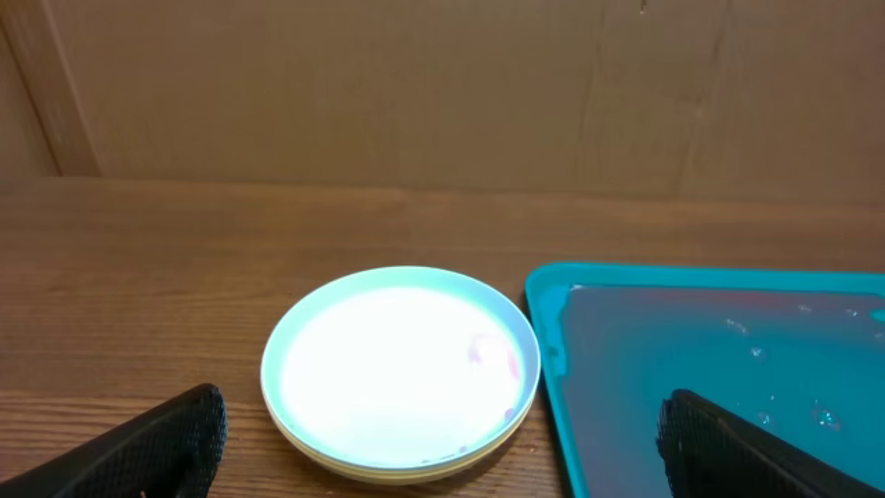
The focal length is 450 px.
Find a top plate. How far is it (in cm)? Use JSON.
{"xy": [401, 364], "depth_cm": 32.7}
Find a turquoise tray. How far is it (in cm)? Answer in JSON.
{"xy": [757, 338], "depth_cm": 36.5}
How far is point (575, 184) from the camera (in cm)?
62.2
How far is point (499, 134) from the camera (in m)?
0.589
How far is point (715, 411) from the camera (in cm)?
8.0
